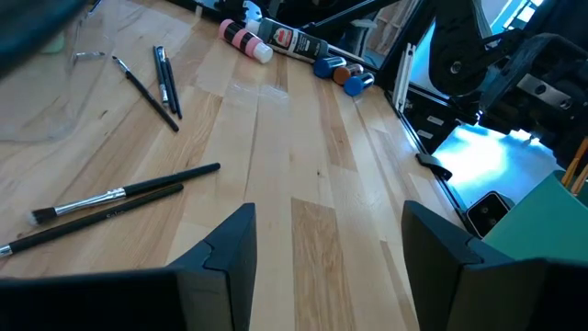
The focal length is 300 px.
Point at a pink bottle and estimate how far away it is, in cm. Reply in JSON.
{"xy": [233, 33], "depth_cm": 50.1}
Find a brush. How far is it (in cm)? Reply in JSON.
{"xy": [41, 215], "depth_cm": 17.2}
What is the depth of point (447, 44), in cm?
30.8
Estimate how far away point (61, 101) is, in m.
0.26
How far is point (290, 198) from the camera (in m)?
0.28
